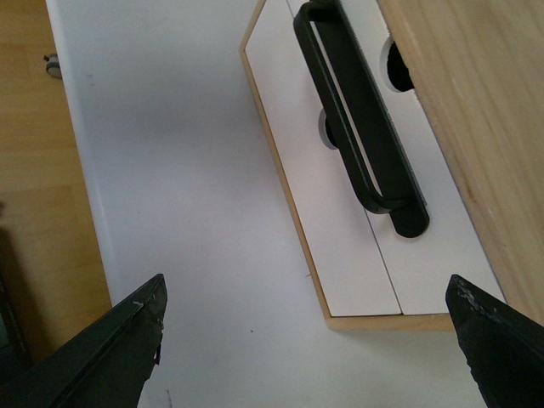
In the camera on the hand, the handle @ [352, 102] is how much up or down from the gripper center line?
In the gripper frame, the vertical correction needed to align with the handle @ [352, 102] is 1.6cm up.
